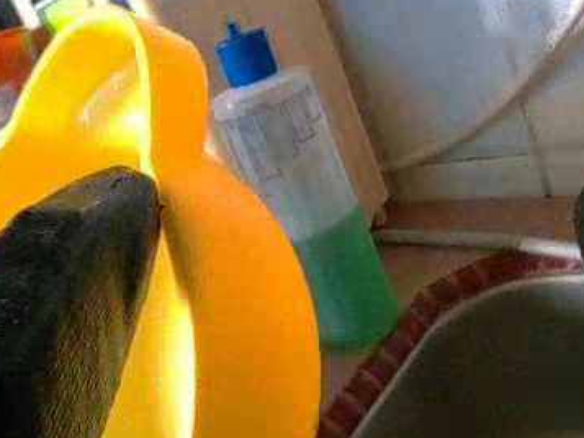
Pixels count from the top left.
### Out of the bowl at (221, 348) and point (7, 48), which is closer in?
Of the bowl at (221, 348) and point (7, 48), the one in front from the camera's view is the bowl at (221, 348).

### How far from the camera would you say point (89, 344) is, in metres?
In this image, the depth of point (89, 344) is roughly 0.075 m.

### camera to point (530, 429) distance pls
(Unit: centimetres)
In camera coordinates, point (530, 429) has a depth of 43.8 cm.

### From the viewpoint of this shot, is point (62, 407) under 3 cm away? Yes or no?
no

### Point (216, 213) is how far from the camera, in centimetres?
From the lens, point (216, 213) is about 11.5 cm away.

